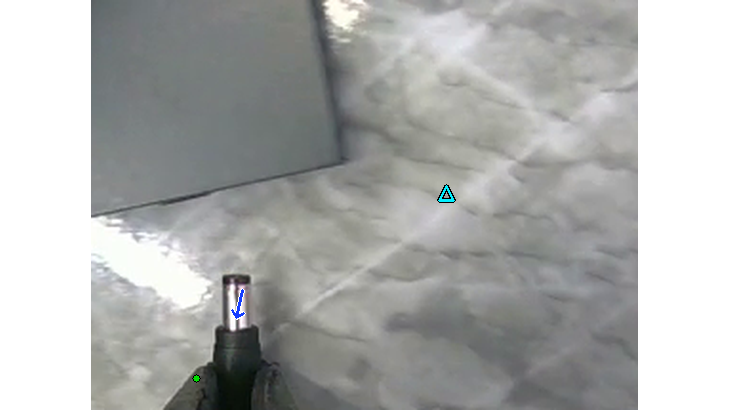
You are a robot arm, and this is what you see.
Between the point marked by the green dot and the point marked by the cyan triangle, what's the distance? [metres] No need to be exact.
They're about 0.06 metres apart.
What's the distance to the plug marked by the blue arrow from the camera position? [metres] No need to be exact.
I'd estimate 0.14 metres.
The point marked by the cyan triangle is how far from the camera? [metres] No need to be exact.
About 0.15 metres from the camera.
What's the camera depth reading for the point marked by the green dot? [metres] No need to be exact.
Roughly 0.13 metres from the viewpoint.
